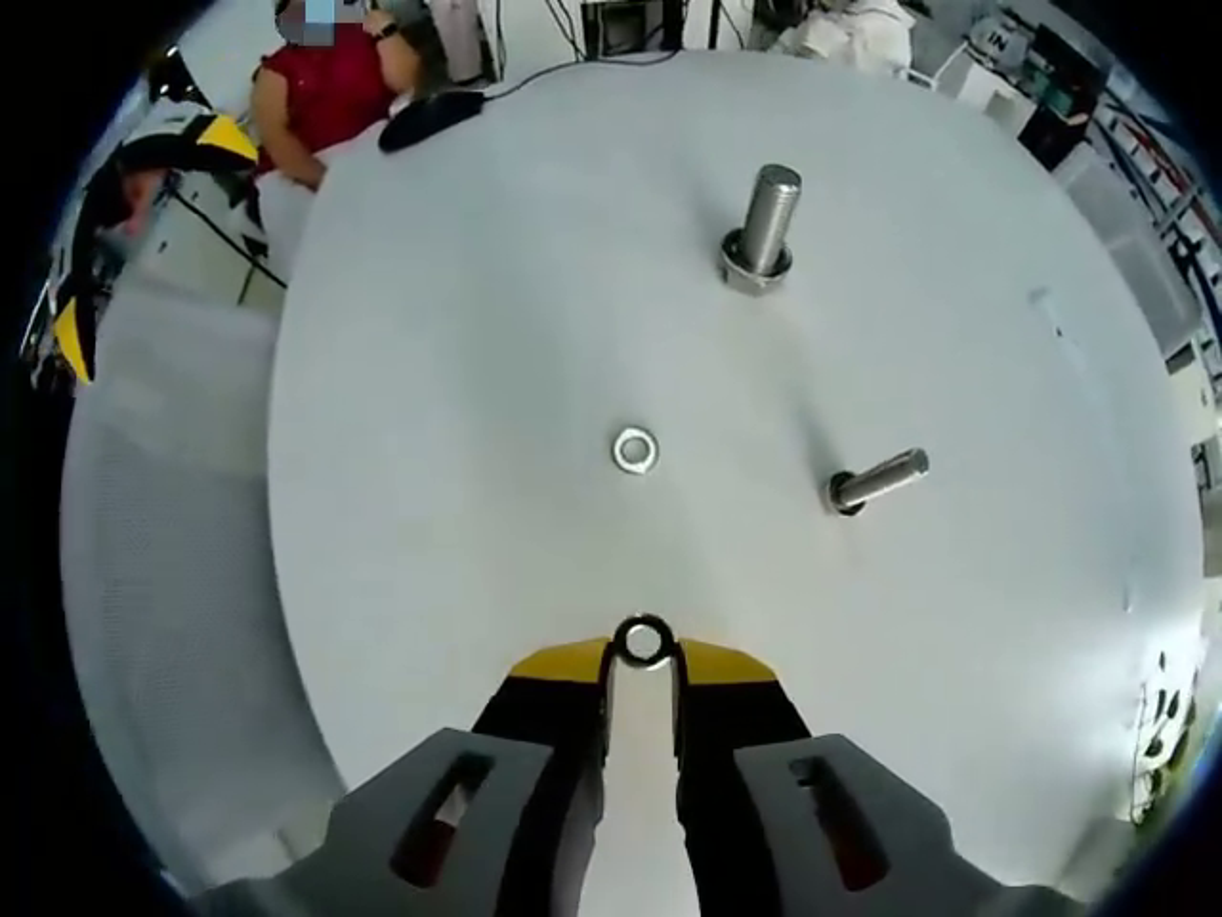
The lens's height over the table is 6.5 in.
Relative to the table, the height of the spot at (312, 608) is 0.0 in.
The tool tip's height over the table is 1.1 in.
